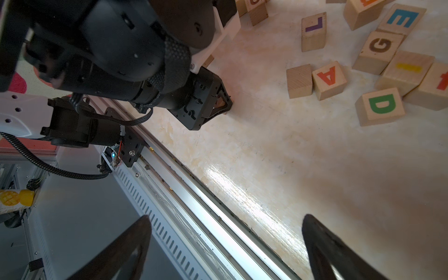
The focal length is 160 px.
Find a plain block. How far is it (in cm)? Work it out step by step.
Position in the image: (299, 79)
Opposite edges: (298, 67), (301, 96)
Span in pixels = √((301 − 298)² + (96 − 67)²) = 29 px
Actual span ≈ 3.7 cm
Depth = focal length × actual span ÷ span in pixels = 160 × 3.7 ÷ 29 = 20.4 cm
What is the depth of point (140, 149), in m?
0.365
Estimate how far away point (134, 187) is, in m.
0.357
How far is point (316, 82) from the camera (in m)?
0.196
